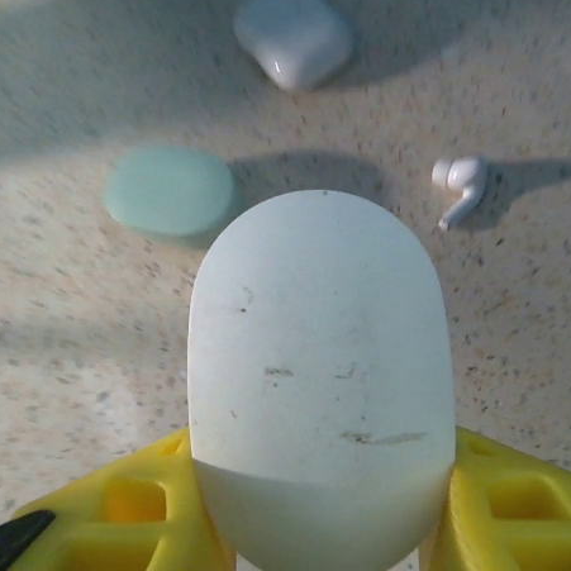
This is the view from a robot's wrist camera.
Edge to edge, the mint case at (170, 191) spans 0.041m.
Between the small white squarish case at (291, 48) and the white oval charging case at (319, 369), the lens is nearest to the white oval charging case.
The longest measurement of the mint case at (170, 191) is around 0.057m.
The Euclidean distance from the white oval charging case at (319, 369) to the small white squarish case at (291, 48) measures 0.195m.
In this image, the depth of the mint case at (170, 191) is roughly 0.204m.
